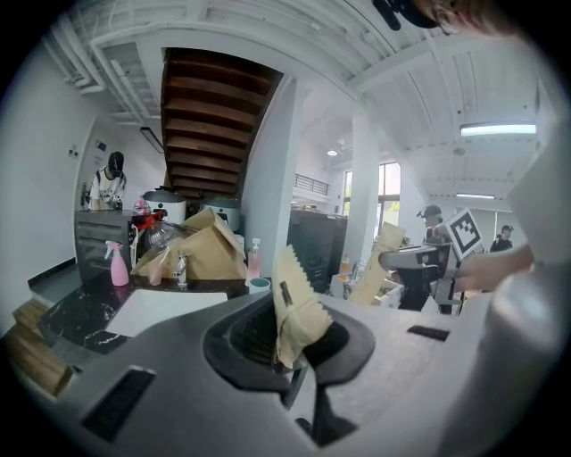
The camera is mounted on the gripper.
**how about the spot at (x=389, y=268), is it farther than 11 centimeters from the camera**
yes

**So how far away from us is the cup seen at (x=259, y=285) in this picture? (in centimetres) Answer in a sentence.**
The camera depth at the cup seen at (x=259, y=285) is 51.7 centimeters.

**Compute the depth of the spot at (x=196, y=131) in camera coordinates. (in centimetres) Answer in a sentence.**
The z-distance from the camera to the spot at (x=196, y=131) is 139.7 centimeters.

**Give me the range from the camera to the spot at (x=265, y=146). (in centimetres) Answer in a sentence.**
In this image, the depth of the spot at (x=265, y=146) is roughly 167.7 centimeters.

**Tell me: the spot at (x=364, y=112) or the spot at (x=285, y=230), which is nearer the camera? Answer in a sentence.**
Comparing how far the spot at (x=364, y=112) and the spot at (x=285, y=230) are from the camera, the nearer is the spot at (x=285, y=230).

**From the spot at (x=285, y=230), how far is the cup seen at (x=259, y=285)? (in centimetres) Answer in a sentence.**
The vector from the spot at (x=285, y=230) to the cup seen at (x=259, y=285) has a length of 61.6 centimeters.

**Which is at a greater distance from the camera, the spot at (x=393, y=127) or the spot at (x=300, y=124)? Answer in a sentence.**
Between the spot at (x=393, y=127) and the spot at (x=300, y=124), the one lying at greater depth is the spot at (x=393, y=127).

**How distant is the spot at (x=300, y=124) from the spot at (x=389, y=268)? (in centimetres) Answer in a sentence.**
The vector from the spot at (x=389, y=268) to the spot at (x=300, y=124) has a length of 132.2 centimeters.

